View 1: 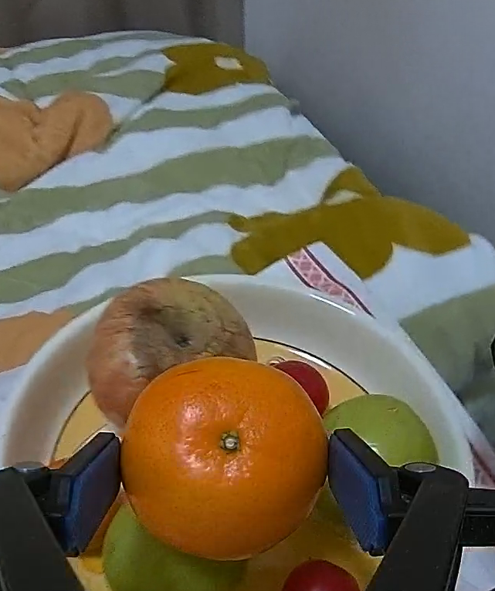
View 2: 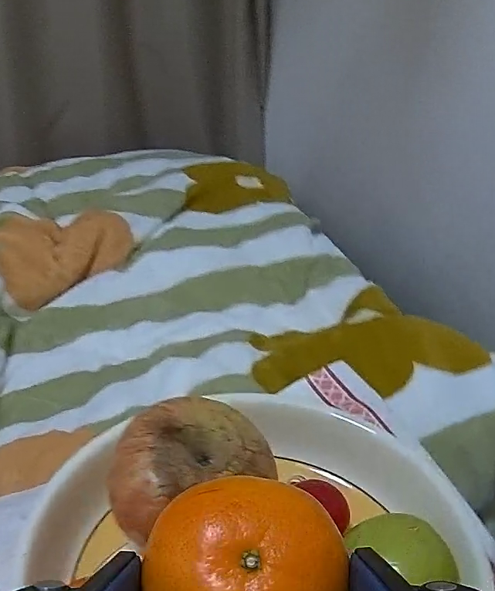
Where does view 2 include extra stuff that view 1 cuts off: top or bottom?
top
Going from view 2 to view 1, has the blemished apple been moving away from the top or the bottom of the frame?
the bottom
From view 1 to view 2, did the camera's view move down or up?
up
